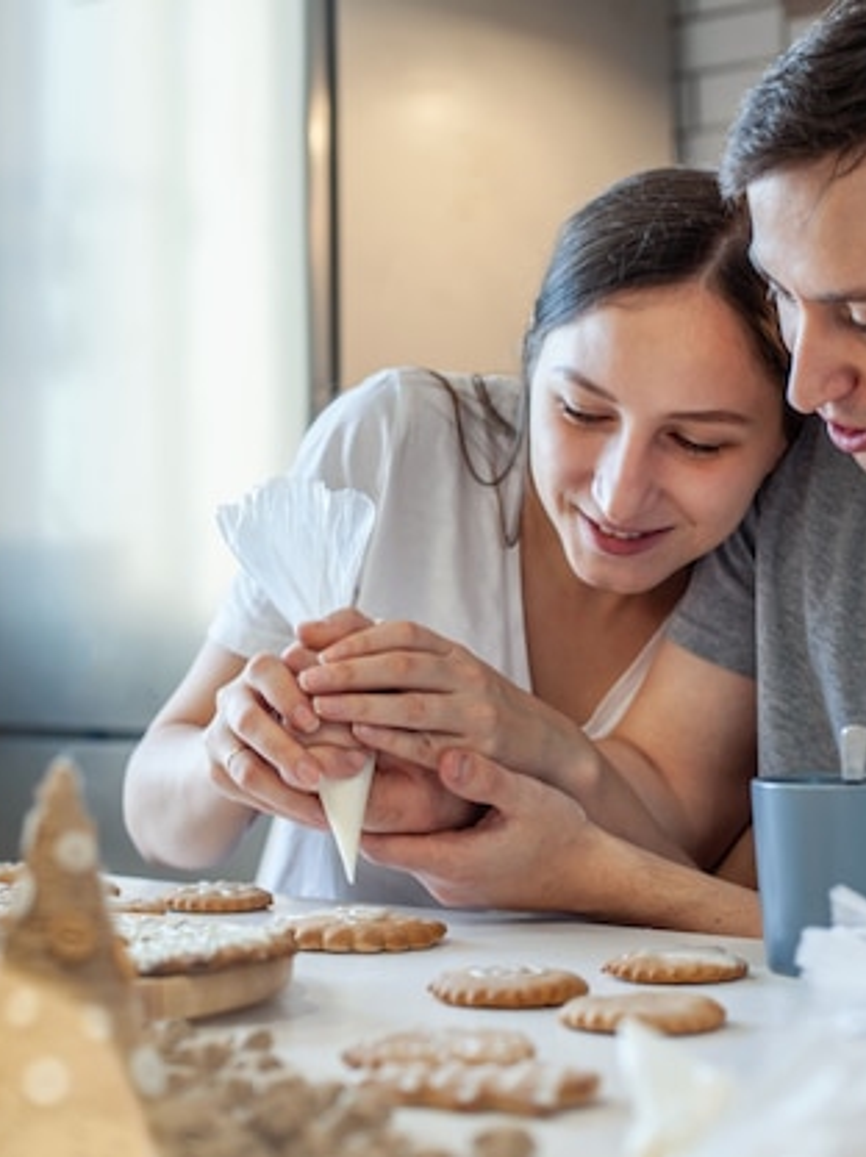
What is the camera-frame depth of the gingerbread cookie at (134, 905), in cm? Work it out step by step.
Edge pixels: (109, 903), (168, 907)
Real size parallel to the image plane ≈ 3.8 cm
Apparent size = √((168 − 109)² + (907 − 903)²) = 59 px
Focal length ≈ 1990 px
Distance from the camera = focal length × real size / apparent size = 1990 × 3.8 / 59 = 128.2 cm
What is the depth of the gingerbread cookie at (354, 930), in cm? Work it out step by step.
Edge pixels: (283, 926), (447, 926)
Real size parallel to the image plane ≈ 9.6 cm
Apparent size = 447 − 283 = 164 px
Distance from the camera = focal length × real size / apparent size = 1990 × 9.6 / 164 = 116.5 cm
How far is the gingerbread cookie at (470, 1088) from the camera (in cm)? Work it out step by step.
Edge pixels: (369, 1079), (599, 1079)
Real size parallel to the image plane ≈ 8.7 cm
Apparent size = 599 − 369 = 230 px
Distance from the camera = focal length × real size / apparent size = 1990 × 8.7 / 230 = 75.3 cm
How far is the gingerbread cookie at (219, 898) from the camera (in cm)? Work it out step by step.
Edge pixels: (166, 898), (273, 898)
Real size parallel to the image plane ≈ 7.1 cm
Apparent size = 273 − 166 = 107 px
Distance from the camera = focal length × real size / apparent size = 1990 × 7.1 / 107 = 132.0 cm
